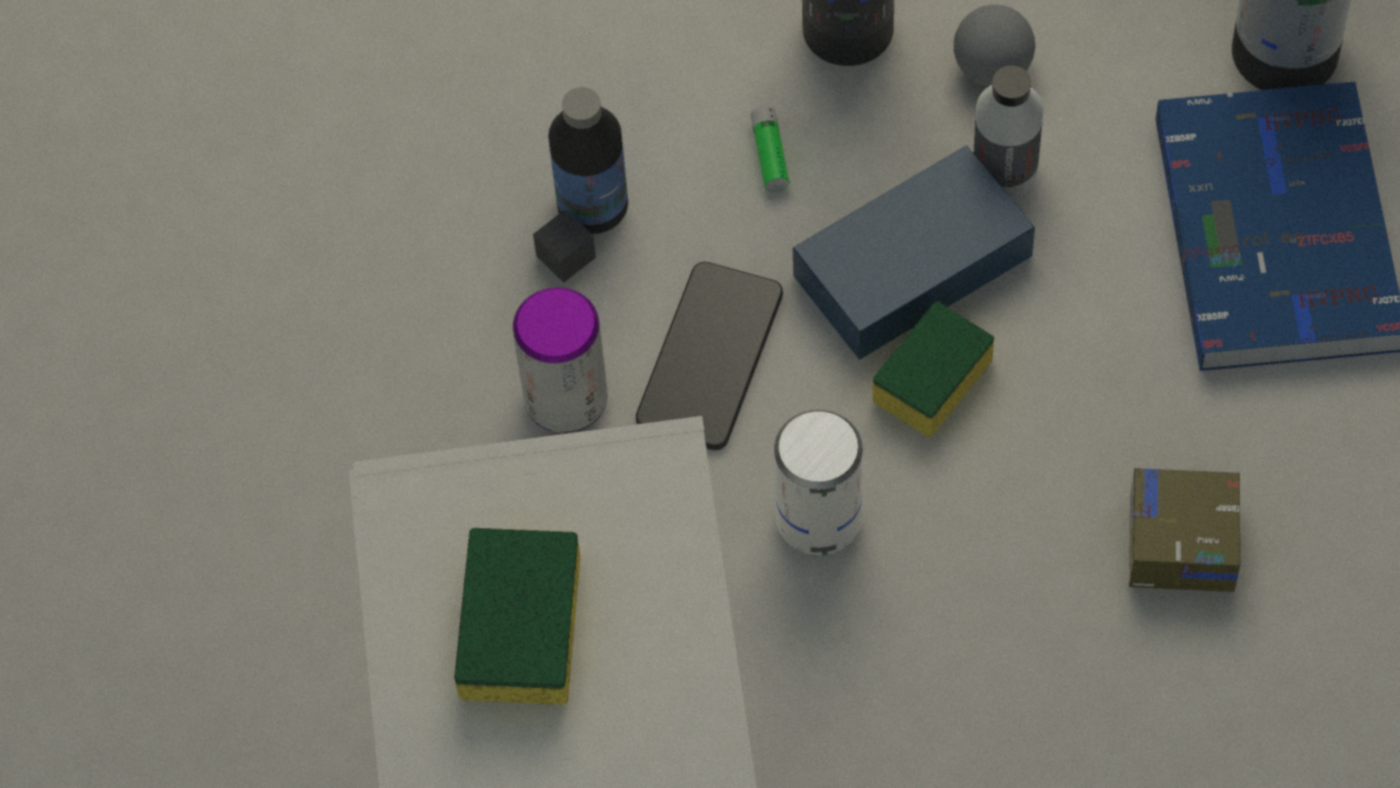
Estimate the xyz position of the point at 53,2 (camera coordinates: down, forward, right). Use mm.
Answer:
(-328, 3073, -542)

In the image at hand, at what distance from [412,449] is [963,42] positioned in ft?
1.823

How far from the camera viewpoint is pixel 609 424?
2.865 meters

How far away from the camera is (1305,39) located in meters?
2.916

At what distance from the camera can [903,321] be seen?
287.6 cm

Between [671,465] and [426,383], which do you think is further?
[426,383]

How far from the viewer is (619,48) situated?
3032 millimetres

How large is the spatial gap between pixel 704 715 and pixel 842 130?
881 millimetres

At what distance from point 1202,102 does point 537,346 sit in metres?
0.596

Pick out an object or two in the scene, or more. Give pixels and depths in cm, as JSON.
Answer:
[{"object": "can", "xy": [560, 359], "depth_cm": 275.7}, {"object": "bottle", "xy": [1009, 130], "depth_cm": 287.0}]

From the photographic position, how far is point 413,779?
2.201m

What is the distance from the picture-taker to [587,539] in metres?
2.273

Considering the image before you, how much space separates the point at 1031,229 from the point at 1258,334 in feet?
0.641

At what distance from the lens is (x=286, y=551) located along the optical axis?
2822mm

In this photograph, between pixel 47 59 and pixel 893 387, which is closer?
pixel 893 387

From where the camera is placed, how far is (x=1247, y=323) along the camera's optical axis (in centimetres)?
285.5

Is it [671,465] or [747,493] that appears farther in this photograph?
[747,493]

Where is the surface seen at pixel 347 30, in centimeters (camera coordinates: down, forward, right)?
(-30.3, 304.9, -29.3)
